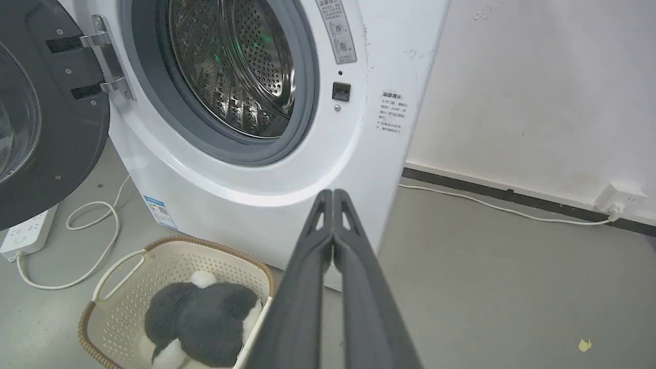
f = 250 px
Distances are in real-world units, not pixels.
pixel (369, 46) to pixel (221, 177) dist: 38.1 centimetres
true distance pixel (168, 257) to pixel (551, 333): 87.7 centimetres
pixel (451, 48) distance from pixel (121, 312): 99.7 centimetres
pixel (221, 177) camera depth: 50.7 centimetres
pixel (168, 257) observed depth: 54.3 centimetres
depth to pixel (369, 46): 26.0 centimetres
